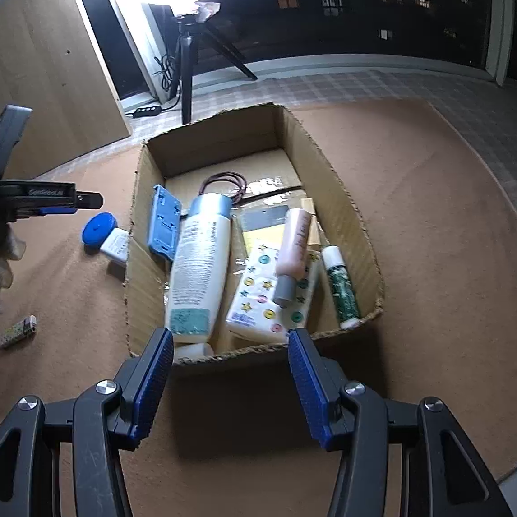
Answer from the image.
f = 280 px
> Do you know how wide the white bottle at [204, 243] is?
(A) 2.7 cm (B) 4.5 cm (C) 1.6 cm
B
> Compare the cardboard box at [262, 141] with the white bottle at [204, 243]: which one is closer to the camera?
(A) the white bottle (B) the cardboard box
A
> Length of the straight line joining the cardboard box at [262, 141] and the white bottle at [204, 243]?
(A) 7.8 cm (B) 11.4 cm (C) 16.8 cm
C
